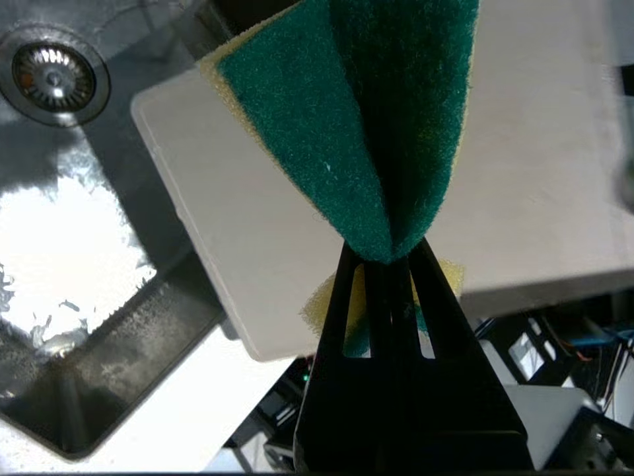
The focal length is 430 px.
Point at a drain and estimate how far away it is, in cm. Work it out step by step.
Location: (49, 70)
Opposite edges: (32, 118), (70, 33)
Apparent span = √((70 - 32)² + (118 - 33)²) = 93 px
Physical span ≈ 11.5 cm
Distance from the camera = focal length · physical span / apparent span = 430 · 11.5 / 93 = 53.2 cm
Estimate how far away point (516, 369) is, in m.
0.64
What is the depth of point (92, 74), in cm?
53.9
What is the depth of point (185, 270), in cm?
60.0
